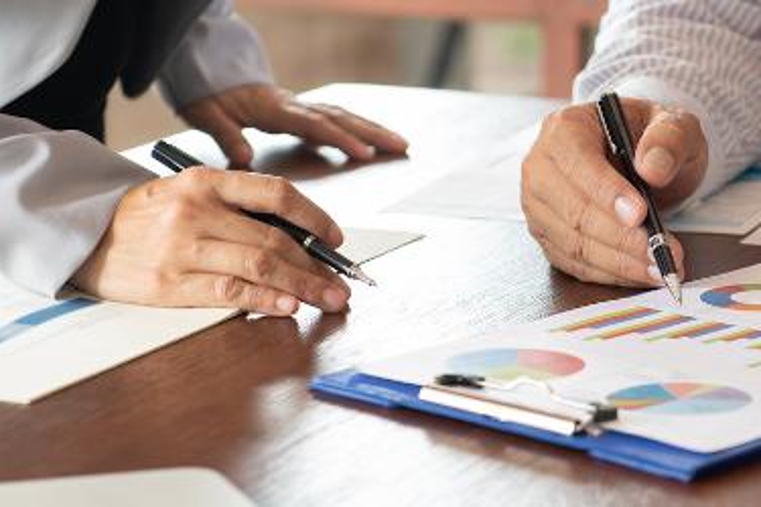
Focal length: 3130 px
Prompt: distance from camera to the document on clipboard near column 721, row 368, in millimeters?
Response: approx. 1364 millimeters

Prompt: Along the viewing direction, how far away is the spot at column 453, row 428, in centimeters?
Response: approx. 131.6 centimeters

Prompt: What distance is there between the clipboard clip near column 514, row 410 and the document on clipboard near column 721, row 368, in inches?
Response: approx. 4.3 inches

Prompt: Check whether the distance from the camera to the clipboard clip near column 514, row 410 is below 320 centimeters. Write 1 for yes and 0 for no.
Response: 1

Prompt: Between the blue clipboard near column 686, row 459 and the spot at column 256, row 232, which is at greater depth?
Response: the spot at column 256, row 232

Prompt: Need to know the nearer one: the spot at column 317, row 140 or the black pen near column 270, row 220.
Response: the black pen near column 270, row 220

